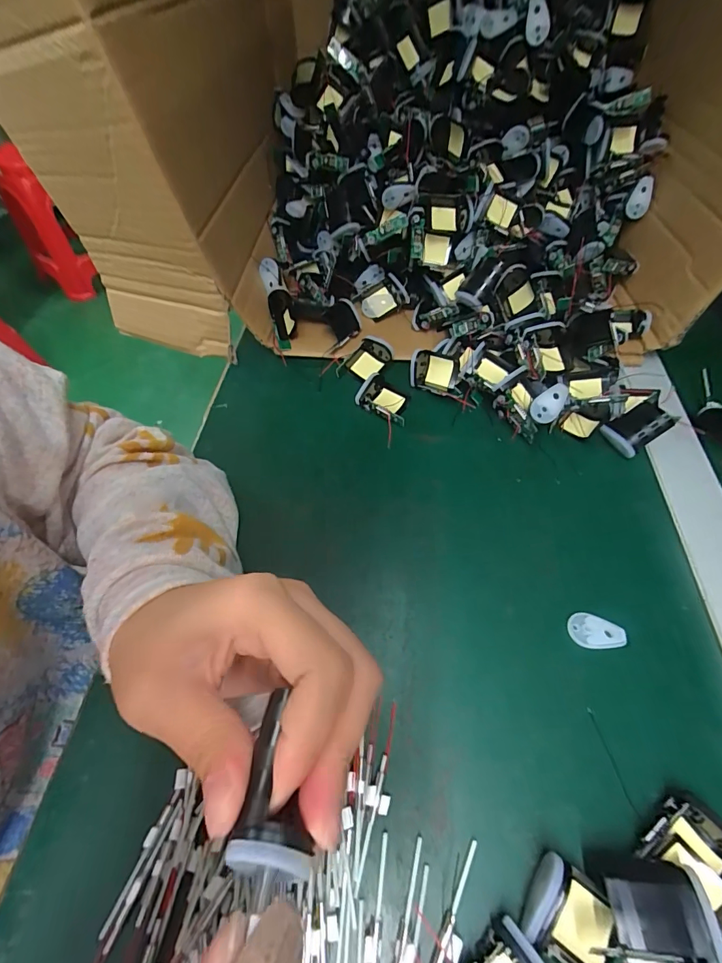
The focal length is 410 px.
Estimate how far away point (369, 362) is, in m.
0.403
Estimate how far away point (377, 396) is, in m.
0.379
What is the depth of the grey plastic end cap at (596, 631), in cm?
27.4
